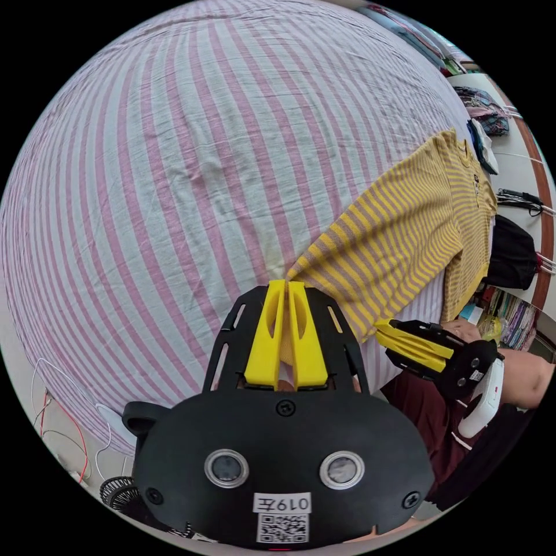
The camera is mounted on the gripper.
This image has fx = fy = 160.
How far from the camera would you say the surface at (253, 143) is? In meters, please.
0.095m
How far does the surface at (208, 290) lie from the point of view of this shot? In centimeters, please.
11.7cm
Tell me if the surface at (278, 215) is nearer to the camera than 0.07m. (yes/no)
No
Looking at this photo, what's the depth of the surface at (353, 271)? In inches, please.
5.6in
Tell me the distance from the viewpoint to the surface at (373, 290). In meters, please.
0.157m
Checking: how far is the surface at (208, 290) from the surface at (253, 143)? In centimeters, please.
11.7cm
